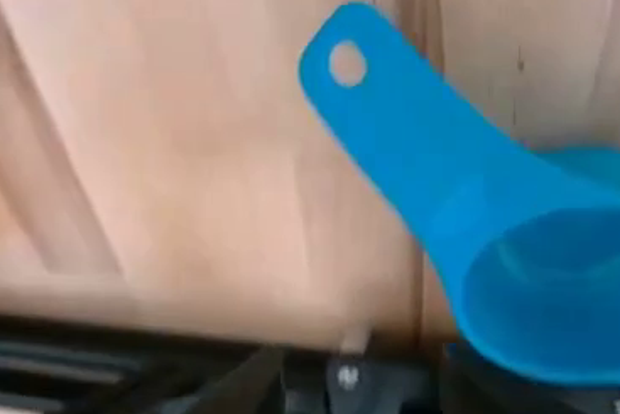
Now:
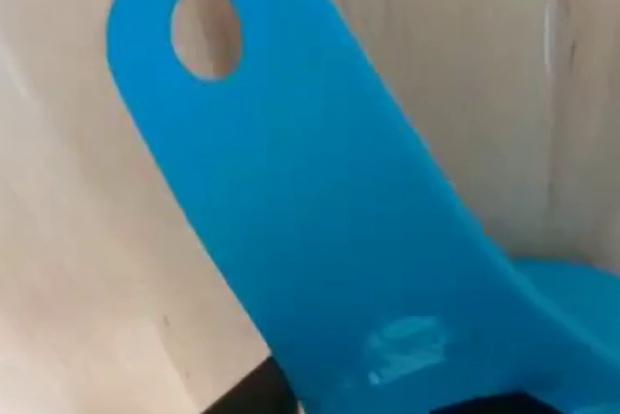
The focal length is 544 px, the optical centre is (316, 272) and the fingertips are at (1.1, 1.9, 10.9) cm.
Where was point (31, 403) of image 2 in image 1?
[168, 223]
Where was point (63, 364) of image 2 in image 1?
[208, 190]
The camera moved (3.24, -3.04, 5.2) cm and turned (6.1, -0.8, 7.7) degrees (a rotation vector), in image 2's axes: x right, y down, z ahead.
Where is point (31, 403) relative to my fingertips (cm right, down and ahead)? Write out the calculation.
Same point in image 1: (168, 223)
Lens distortion: small
Without the rotation = (168, 223) rotated by (-6.1, 0.8, -7.7) degrees = (175, 301)
Disparity in x = 175 - 31 = 144 px
Pixels from centre = 175 - 316 = -141 px
Depth = (focal length * move right - pixels from centre * move ahead) / disparity = (544 * 3.24 - (-141) * 5.2) / 144 = (1762.56 - (-733.2)) / 144 = 2495.76 / 144 = 17.3 cm
Right of the camera = (x - centre x) * depth / focal length = (31 - 316) * 17.3 / 544 = -9.1 cm
Down from the camera = (y - centre y) * depth / focal length = (403 - 272) * 17.3 / 544 = 4.2 cm
Offset = (right, down, depth) - fingertips = (-9.1, 4.2, 17.3) - (1.1, 1.9, 10.9) = (-10.2, 2.3, 6.4) cm
Between the fingers? no
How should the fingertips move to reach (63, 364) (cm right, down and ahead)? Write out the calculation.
Same point in image 1: (208, 190)
Lens distortion: small
Without the rotation = (208, 190) rotated by (-6.1, 0.8, -7.7) degrees = (211, 263)
Disparity in x = 211 - 63 = 148 px
Pixels from centre = 211 - 316 = -105 px
Depth = (focal length * move right - pixels from centre * move ahead) / disparity = (544 * 3.24 - (-105) * 5.2) / 148 = (1762.56 - (-546)) / 148 = 2308.56 / 148 = 15.6 cm
Right of the camera = (x - centre x) * depth / focal length = (63 - 316) * 15.6 / 544 = -7.3 cm
Down from the camera = (y - centre y) * depth / focal length = (364 - 272) * 15.6 / 544 = 2.6 cm
Offset = (right, down, depth) - fingertips = (-7.3, 2.6, 15.6) - (1.1, 1.9, 10.9) = (-8.4, 0.7, 4.7) cm
Between the fingers? no
